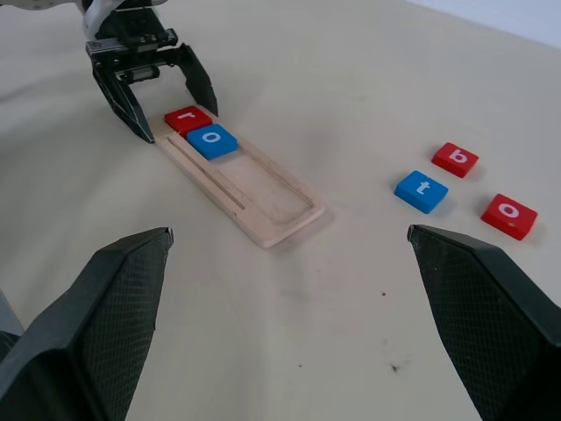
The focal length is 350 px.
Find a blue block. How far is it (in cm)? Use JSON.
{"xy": [419, 190], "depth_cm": 26.1}
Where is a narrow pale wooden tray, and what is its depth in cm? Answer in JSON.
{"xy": [266, 201], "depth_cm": 25.9}
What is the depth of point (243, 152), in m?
0.294
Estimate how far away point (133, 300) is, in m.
0.075
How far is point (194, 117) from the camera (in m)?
0.314
